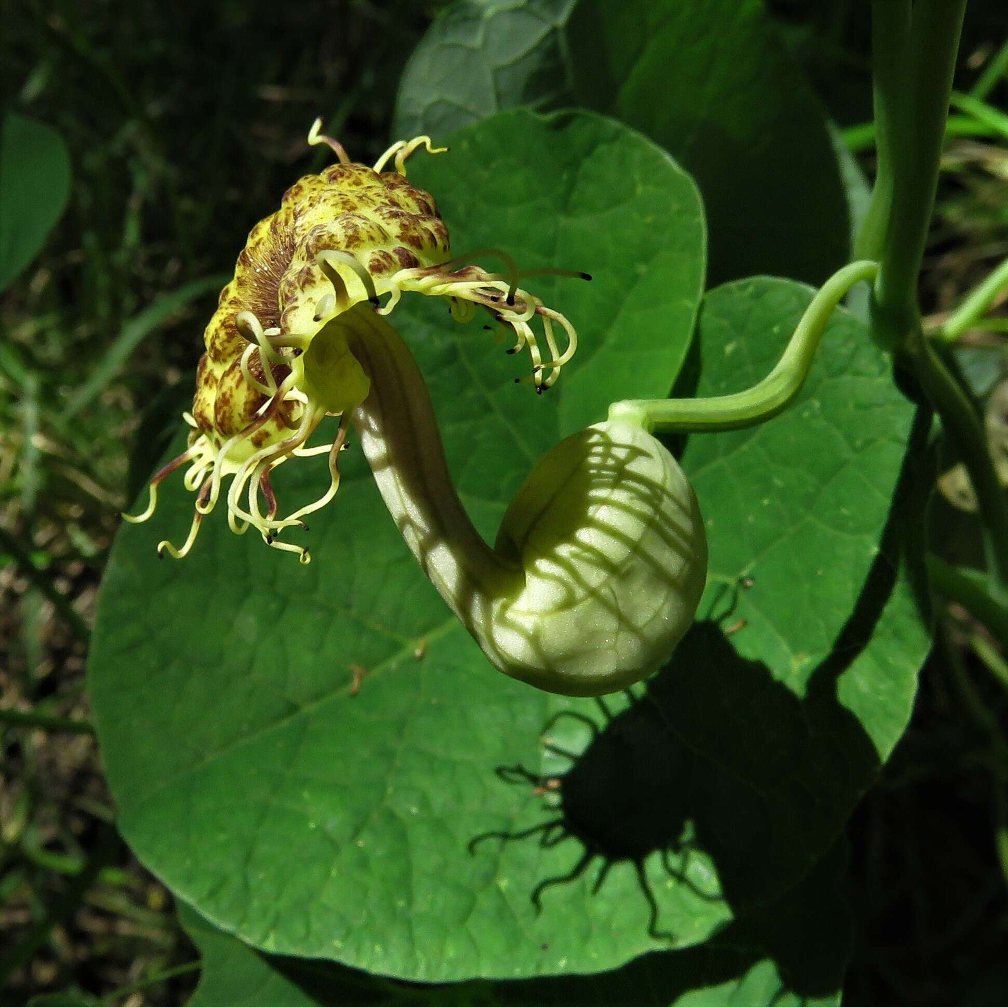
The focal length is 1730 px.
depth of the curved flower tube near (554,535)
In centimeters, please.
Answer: approximately 12.8 centimeters
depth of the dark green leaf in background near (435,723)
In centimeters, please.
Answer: approximately 16.5 centimeters
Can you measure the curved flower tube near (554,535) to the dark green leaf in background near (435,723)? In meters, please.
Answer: approximately 0.043 meters
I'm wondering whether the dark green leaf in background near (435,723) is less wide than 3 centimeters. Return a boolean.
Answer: false
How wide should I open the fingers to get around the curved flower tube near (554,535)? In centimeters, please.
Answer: approximately 1.9 centimeters
